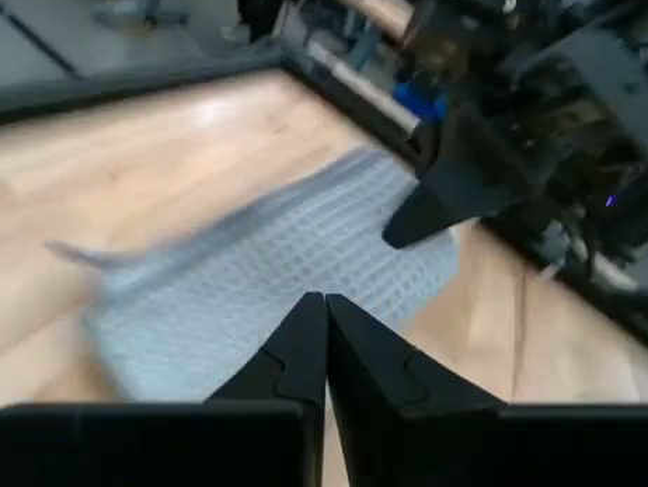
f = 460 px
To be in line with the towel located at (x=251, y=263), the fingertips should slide 0.03 m to the left.
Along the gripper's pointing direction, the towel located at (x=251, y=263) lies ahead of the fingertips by 0.12 m.
